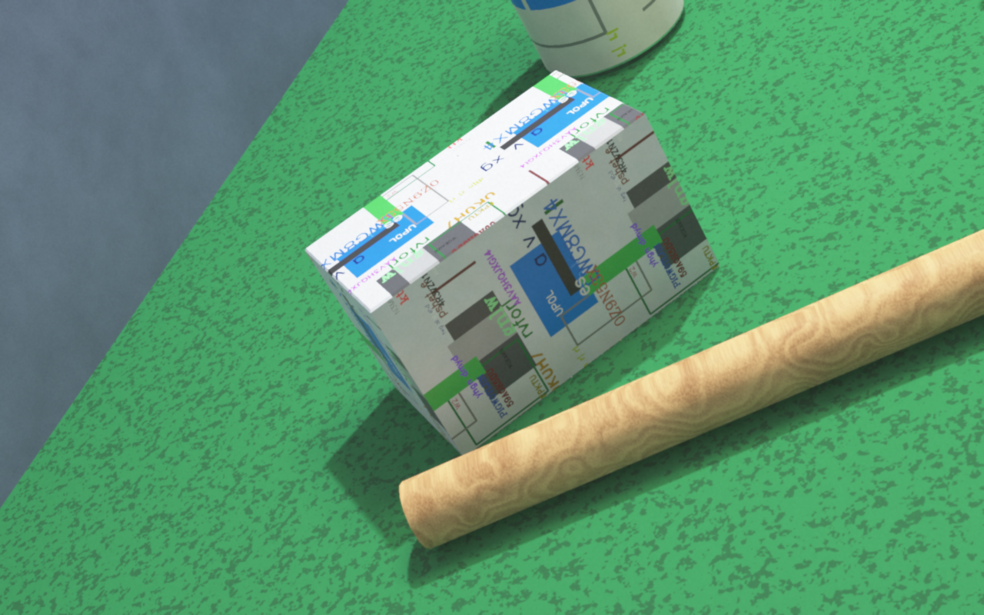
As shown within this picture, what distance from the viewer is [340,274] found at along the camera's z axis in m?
0.608

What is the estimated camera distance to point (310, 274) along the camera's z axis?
780 millimetres

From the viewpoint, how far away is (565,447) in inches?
21.95

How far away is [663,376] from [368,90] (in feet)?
1.320

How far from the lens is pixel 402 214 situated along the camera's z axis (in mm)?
622

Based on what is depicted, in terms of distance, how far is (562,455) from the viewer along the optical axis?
55.8cm

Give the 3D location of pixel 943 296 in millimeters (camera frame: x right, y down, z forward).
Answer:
(142, -4, 533)

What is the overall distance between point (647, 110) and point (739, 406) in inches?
9.34

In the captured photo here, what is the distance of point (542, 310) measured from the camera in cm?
60.8

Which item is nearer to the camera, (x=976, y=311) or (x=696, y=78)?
(x=976, y=311)

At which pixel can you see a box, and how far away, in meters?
(516, 257), 0.596 meters

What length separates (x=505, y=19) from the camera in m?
0.901

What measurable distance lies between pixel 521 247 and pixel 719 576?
0.475 feet

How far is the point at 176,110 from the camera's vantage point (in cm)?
88.2

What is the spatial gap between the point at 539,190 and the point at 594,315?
0.184 ft

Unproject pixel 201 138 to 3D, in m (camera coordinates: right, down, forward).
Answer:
(-0.154, -0.089, 0.896)

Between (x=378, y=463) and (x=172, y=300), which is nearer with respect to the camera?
(x=378, y=463)

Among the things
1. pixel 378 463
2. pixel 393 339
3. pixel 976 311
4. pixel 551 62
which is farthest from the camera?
pixel 551 62
